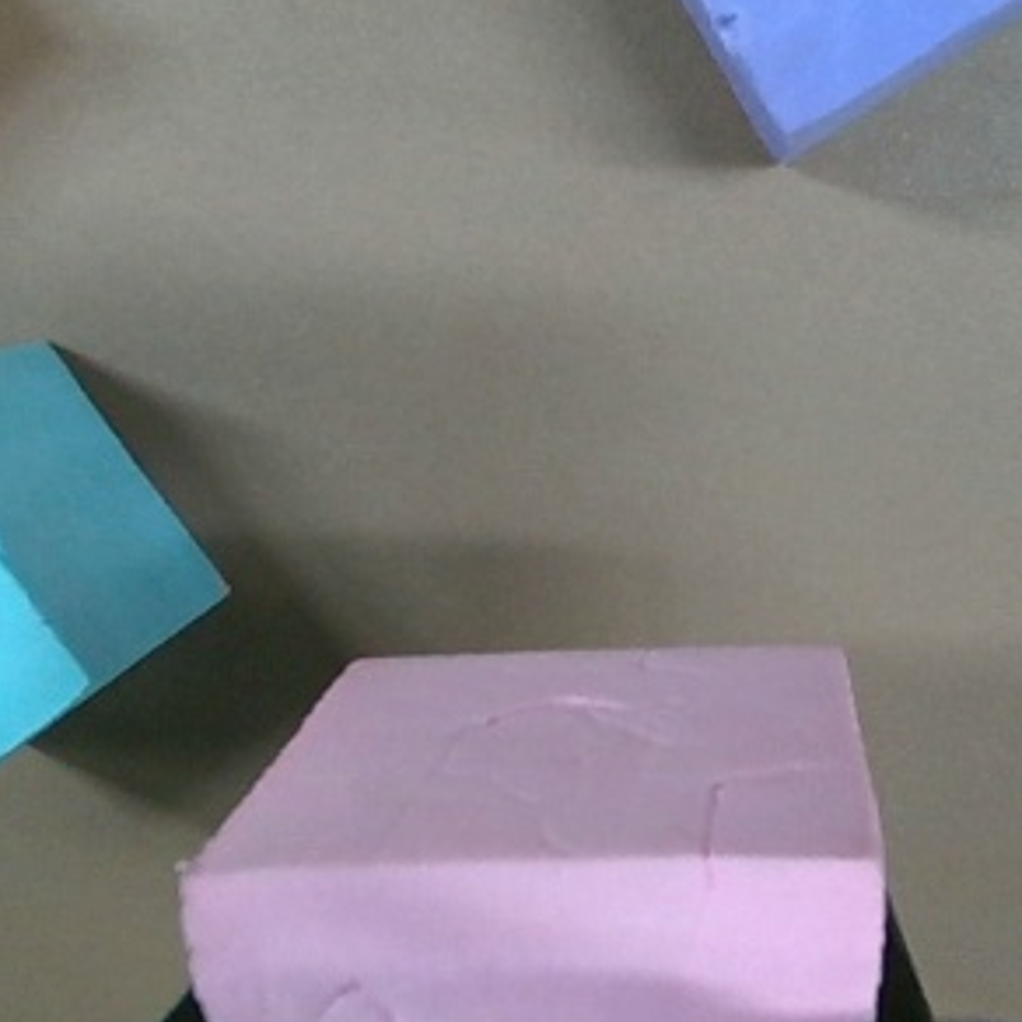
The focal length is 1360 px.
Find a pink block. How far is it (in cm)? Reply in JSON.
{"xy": [533, 925], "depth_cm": 11.6}
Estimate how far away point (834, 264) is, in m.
0.251
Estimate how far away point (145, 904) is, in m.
0.280
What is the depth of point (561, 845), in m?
0.119
